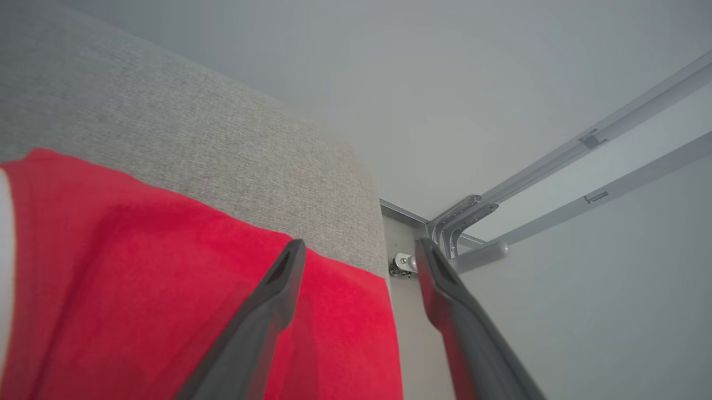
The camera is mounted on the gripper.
How far from the camera would you say the surface at x=283, y=61 is? 44.7 cm
what is distance of the surface at x=500, y=124 to the camera 50.2 cm
Please identify which of the surface at x=613, y=33 and the surface at x=327, y=253 is nearest the camera. the surface at x=327, y=253
If I'm looking through this camera, how far away is the surface at x=380, y=59? 43.6 cm
How much distance separates the camera from the surface at x=459, y=133? 52.4 cm
How far is the surface at x=483, y=43 from where the picture was taken? 40.7 cm
